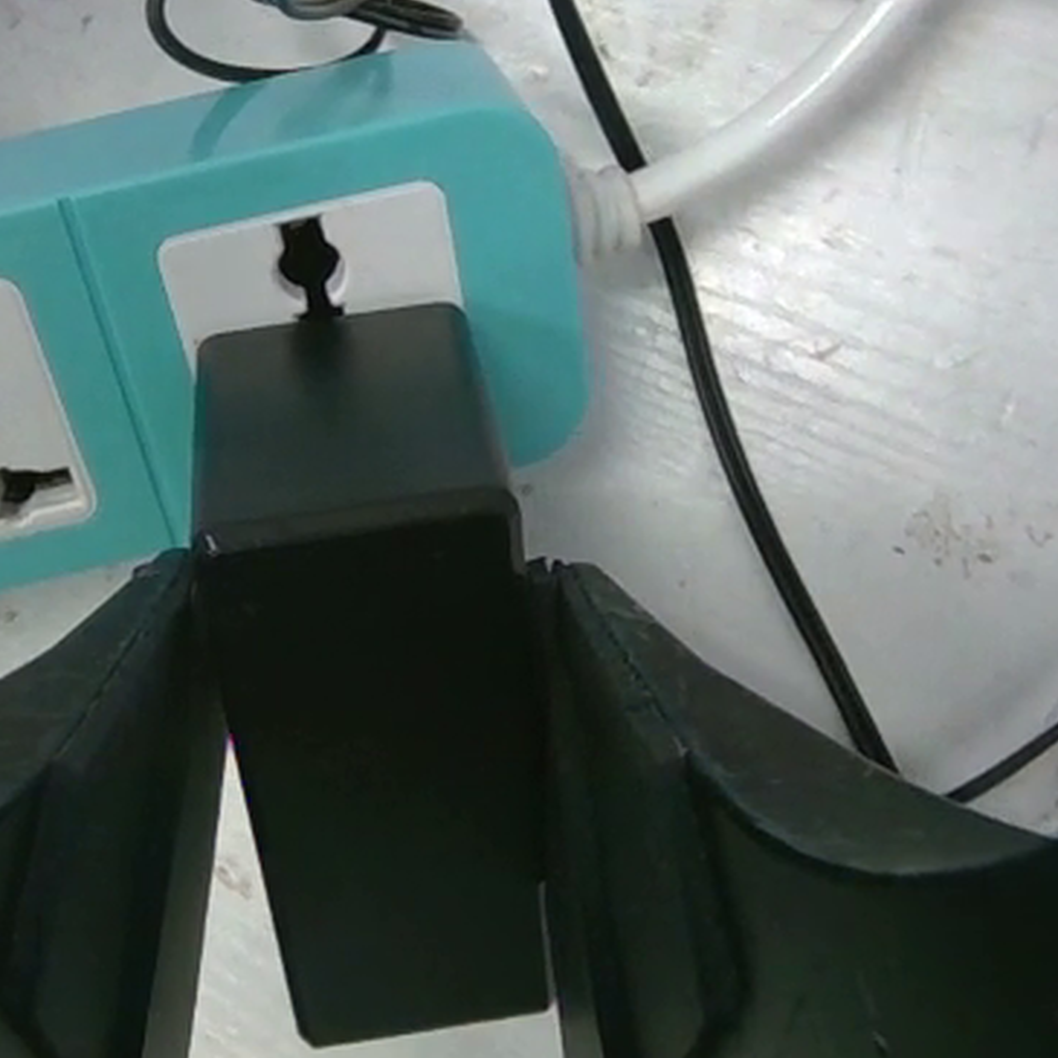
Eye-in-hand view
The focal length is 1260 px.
(1) Is the 0.015 meters finger gap too small to fit the black plug at x=357, y=694?
A. No B. Yes
Solution: B. Yes
(2) Considering only horizontal position, should the black plug at x=357, y=694 be moved right or left to be centred in the frame?
A. left B. right
Solution: B. right
